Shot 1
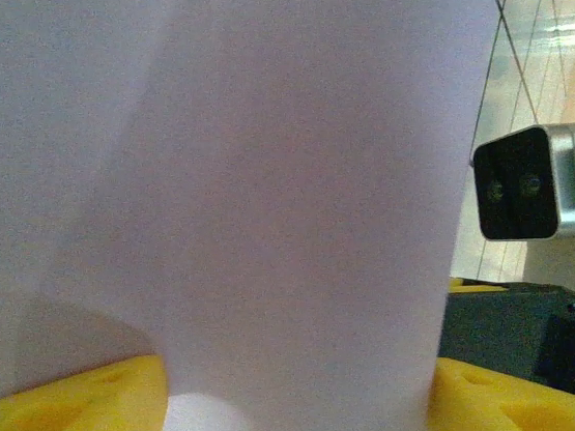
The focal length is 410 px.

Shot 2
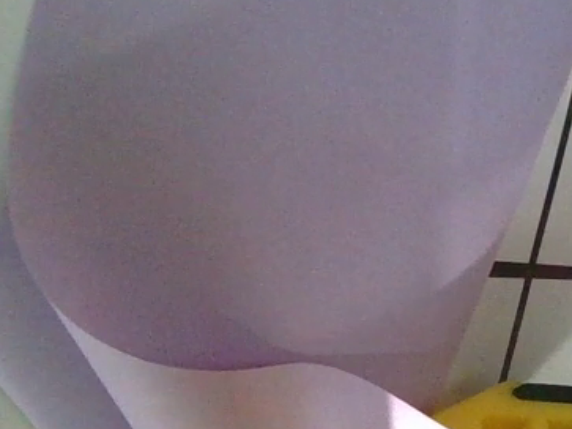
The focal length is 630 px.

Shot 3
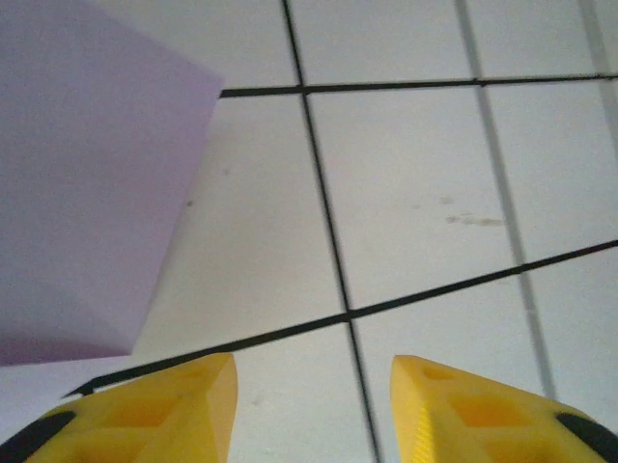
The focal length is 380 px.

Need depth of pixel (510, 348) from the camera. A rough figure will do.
I'd say 19 cm.

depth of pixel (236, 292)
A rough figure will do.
It's roughly 15 cm from the lens.

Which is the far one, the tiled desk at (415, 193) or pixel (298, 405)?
The tiled desk at (415, 193) is farther.

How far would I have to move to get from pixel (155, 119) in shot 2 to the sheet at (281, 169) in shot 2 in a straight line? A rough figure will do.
Roughly 2 cm.

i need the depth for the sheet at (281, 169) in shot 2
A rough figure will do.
The sheet at (281, 169) in shot 2 sits about 10 cm away.

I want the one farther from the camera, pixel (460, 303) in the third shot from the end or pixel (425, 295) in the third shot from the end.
Pixel (460, 303) in the third shot from the end is more distant.

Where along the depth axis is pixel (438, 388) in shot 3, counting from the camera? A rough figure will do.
7 cm, roughly.

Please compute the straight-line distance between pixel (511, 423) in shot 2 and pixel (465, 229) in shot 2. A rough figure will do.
4 cm

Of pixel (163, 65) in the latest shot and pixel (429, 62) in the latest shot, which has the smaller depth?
That would be pixel (163, 65) in the latest shot.

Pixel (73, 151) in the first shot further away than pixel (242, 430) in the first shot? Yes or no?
no

